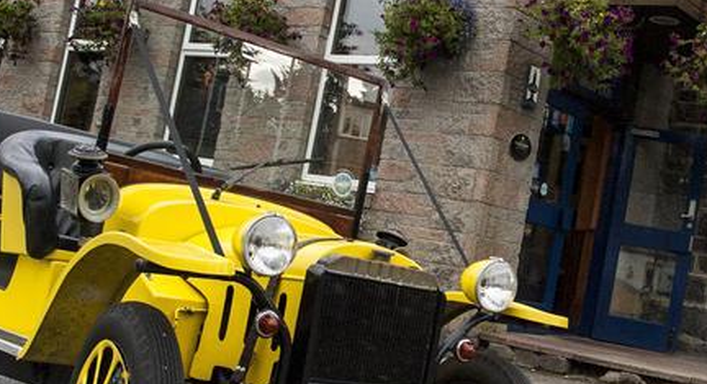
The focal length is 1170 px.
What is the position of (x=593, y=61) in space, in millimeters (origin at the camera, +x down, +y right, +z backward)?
(-1022, 1871, -8962)

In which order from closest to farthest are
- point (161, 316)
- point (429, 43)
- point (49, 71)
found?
point (161, 316) < point (429, 43) < point (49, 71)

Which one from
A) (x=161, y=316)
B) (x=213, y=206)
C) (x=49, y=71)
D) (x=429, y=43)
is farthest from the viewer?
(x=49, y=71)

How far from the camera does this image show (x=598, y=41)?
29.3 ft

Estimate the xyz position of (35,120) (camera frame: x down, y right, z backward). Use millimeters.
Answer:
(-379, -1655, -6290)

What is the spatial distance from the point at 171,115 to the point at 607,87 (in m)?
7.05

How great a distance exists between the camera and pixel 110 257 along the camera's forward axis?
13.3 ft

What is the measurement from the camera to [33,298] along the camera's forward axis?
4831 millimetres

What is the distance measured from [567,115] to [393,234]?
251 inches

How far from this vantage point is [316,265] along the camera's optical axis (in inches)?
149

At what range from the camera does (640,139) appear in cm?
1112

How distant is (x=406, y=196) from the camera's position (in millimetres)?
9361

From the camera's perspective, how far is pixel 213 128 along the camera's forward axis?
473cm

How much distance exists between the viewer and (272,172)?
4774 mm

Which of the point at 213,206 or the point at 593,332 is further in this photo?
the point at 593,332

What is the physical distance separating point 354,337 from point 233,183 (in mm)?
1085

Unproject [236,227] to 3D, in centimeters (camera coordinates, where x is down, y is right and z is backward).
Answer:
(13, -41, -415)

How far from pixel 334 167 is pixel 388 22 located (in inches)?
200

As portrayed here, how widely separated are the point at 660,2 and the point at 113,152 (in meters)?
5.59

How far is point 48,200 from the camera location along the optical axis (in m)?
4.78

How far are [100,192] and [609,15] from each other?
5580 millimetres

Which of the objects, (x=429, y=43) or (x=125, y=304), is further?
(x=429, y=43)

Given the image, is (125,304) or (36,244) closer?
(125,304)
